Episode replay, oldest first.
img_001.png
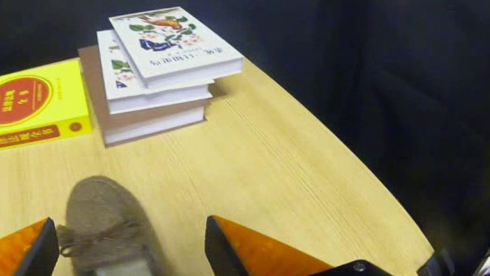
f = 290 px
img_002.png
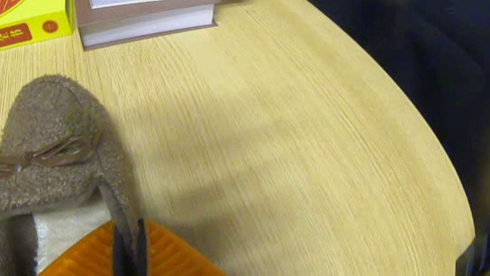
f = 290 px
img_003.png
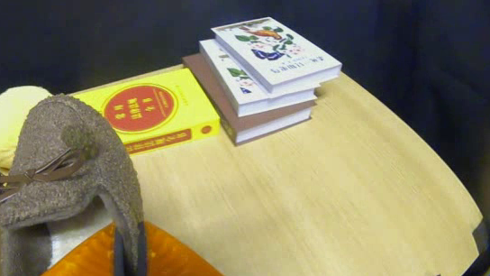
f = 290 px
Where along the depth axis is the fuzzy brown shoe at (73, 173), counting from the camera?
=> Around 12.5cm
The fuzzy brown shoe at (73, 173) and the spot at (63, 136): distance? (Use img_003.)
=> Around 2.8cm
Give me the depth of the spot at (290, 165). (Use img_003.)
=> Around 47.3cm
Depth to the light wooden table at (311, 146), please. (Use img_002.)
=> Around 26.1cm
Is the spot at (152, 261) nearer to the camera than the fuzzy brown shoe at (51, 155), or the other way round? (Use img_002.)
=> The spot at (152, 261)
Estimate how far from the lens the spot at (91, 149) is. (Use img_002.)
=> Around 14.0cm
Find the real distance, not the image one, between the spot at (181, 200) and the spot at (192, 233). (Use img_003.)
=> Around 6.3cm
